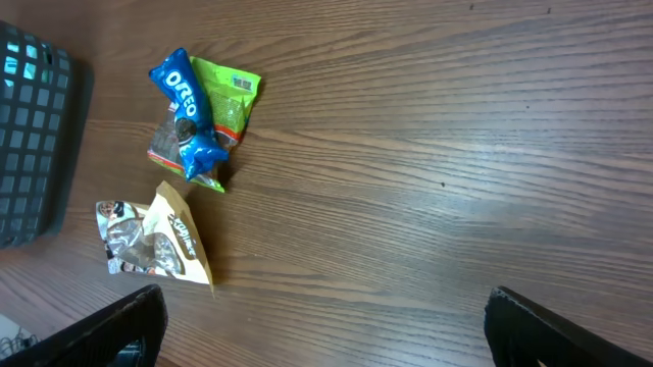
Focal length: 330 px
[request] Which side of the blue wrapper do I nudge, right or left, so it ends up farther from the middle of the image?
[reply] right
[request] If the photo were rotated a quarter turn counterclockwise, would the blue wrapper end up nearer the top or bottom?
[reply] bottom
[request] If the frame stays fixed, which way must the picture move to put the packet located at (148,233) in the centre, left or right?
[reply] right
